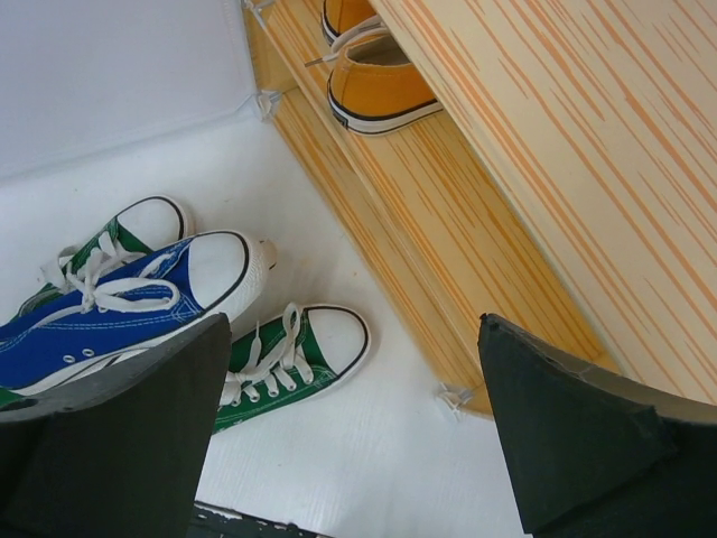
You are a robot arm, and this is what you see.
**Question:** After rotating the frame by 180°, which direction from the blue shoe at (120, 313), left or right, would you look to find the orange canvas sneaker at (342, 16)?
**Answer:** left

**Question:** If the image is rotated 180 degrees, which side of the blue shoe at (120, 313) does the orange canvas sneaker end up on: right or left?
**Answer:** left

**Question:** In top-left-origin pixel coordinates, would checking whether the y of the blue shoe at (120, 313) is below the y of the orange canvas sneaker numerically return true?
**Answer:** no

